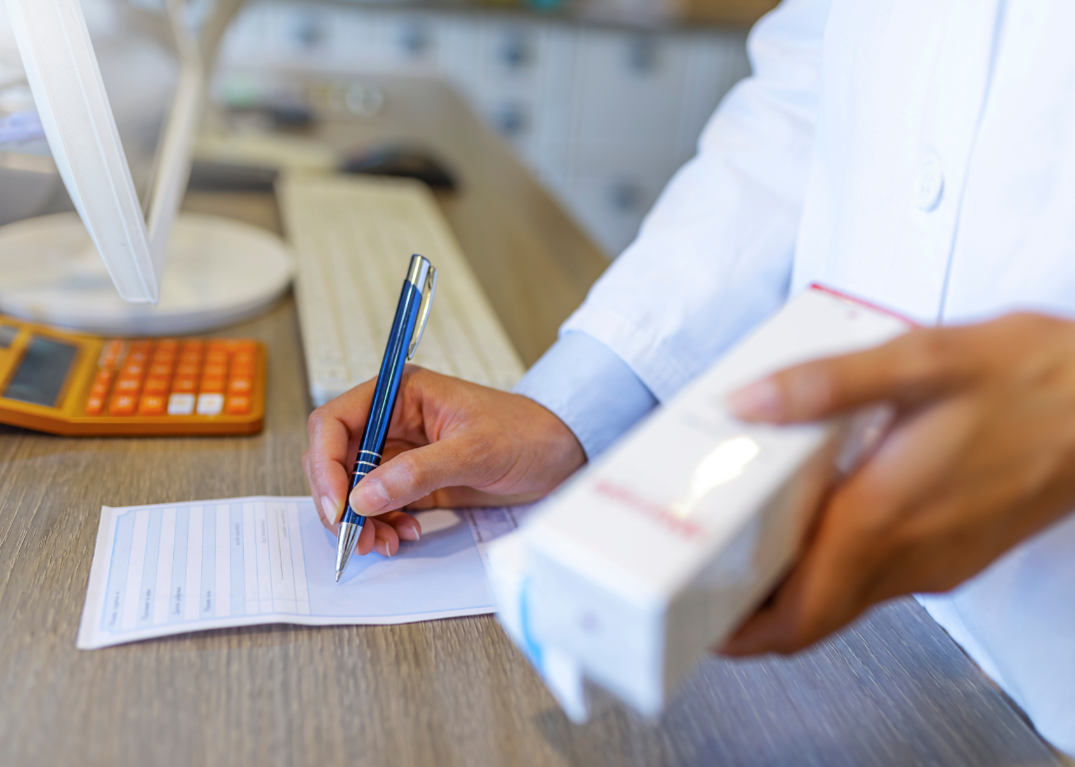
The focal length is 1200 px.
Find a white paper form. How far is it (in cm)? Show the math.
Pixel: (274, 571)
Opposite edges: (91, 575), (484, 565)
Apparent size = √((484 − 91)² + (575 − 565)²) = 393 px
True size ≈ 15.8 cm
Depth = focal length × true size ÷ apparent size = 1200 × 15.8 ÷ 393 = 48.2 cm
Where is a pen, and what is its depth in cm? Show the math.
Pixel: (388, 392)
Opposite edges: (336, 580), (424, 257)
Apparent size = √((424 − 336)² + (580 − 257)²) = 335 px
True size ≈ 14.6 cm
Depth = focal length × true size ÷ apparent size = 1200 × 14.6 ÷ 335 = 52.3 cm
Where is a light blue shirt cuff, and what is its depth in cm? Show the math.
Pixel: (588, 390)
Opposite edges: (540, 359), (634, 422)
Apparent size = √((634 − 540)² + (422 − 359)²) = 113 px
True size ≈ 5.4 cm
Depth = focal length × true size ÷ apparent size = 1200 × 5.4 ÷ 113 = 57.3 cm
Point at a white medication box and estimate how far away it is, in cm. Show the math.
Pixel: (680, 522)
Opposite edges: (540, 673), (876, 309)
Apparent size = √((876 − 540)² + (673 − 309)²) = 495 px
True size ≈ 14.5 cm
Depth = focal length × true size ÷ apparent size = 1200 × 14.5 ÷ 495 = 35.2 cm
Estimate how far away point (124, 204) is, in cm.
53.0
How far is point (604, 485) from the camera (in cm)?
35.1
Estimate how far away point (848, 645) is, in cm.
47.4
